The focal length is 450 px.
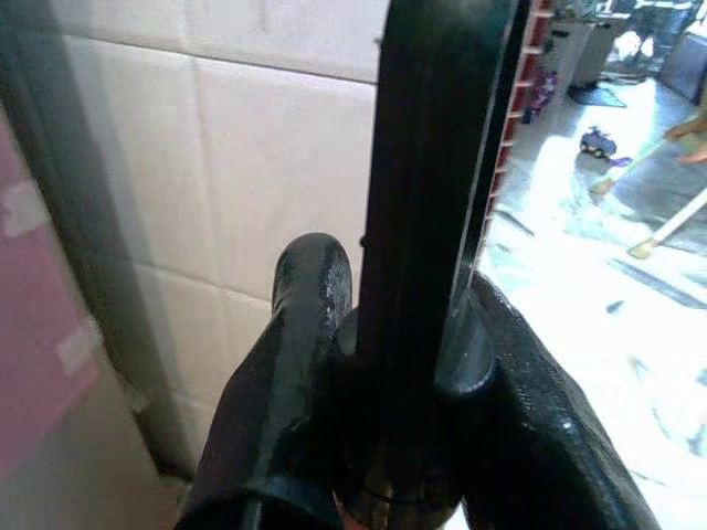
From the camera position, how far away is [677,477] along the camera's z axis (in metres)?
0.89

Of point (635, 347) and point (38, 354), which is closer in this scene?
point (38, 354)

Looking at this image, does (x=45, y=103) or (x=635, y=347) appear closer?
(x=45, y=103)

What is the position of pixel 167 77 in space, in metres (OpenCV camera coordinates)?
(-0.150, -0.148, 0.355)

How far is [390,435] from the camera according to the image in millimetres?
62

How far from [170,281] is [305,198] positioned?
21.7cm

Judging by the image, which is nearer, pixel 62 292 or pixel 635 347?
pixel 62 292

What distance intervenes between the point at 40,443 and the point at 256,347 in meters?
0.43

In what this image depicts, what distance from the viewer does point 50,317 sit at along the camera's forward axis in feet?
1.22

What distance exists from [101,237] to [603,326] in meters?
1.20

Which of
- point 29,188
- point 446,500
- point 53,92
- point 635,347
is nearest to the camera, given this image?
point 446,500

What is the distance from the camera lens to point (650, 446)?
0.93 m

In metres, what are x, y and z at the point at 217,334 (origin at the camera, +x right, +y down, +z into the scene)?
(-0.163, 0.081, 0.526)

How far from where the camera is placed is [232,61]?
0.33 meters

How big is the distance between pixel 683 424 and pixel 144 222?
1.13 meters

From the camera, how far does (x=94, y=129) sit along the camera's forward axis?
1.348ft

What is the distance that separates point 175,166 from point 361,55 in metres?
0.20

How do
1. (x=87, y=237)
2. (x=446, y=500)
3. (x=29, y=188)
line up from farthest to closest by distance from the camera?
(x=87, y=237)
(x=29, y=188)
(x=446, y=500)

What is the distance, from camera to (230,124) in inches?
14.19

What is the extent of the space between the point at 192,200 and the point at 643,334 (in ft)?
4.01

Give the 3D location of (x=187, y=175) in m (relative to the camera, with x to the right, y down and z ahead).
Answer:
(-0.152, -0.081, 0.405)

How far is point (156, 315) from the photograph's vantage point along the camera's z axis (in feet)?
1.79

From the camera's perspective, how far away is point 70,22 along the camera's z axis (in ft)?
1.17
